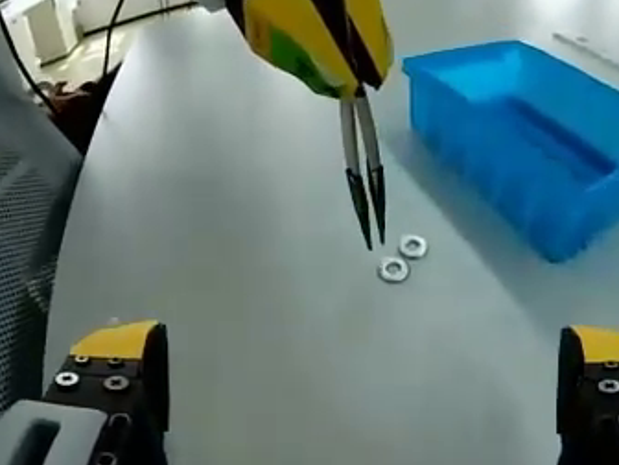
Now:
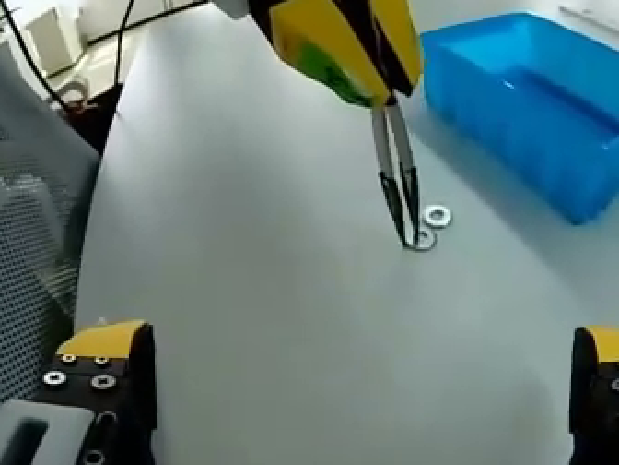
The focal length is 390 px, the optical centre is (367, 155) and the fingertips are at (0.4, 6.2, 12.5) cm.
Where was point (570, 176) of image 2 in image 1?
[551, 212]
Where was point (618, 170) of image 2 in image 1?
[601, 207]
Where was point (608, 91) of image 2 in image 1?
[597, 125]
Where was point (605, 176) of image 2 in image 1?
[587, 213]
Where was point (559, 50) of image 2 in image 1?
[549, 81]
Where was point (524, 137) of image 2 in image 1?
[506, 170]
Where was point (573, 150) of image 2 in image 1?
[556, 185]
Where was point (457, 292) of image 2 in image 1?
[429, 323]
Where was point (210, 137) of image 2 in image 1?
[195, 141]
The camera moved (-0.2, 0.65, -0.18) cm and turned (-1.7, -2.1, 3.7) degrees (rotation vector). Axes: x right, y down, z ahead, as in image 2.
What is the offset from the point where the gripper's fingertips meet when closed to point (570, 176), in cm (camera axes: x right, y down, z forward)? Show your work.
In image 1: (551, 212)
Lens distortion: too large to triangulate
Depth: about 17.2 cm
Right of the camera: about 9.9 cm
Down from the camera: about 1.0 cm
Offset = (right, down, depth) - fingertips = (9.9, 1.0, 17.2) - (0.4, 6.2, 12.5) = (9.5, -5.2, 4.7) cm
Between the fingers? no
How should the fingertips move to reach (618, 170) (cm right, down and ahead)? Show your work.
In image 1: (601, 207)
Lens distortion: too large to triangulate
Depth: about 16.2 cm
Right of the camera: about 12.2 cm
Down from the camera: about 0.7 cm
Offset = (right, down, depth) - fingertips = (12.2, 0.7, 16.2) - (0.4, 6.2, 12.5) = (11.8, -5.5, 3.7) cm
Between the fingers? no
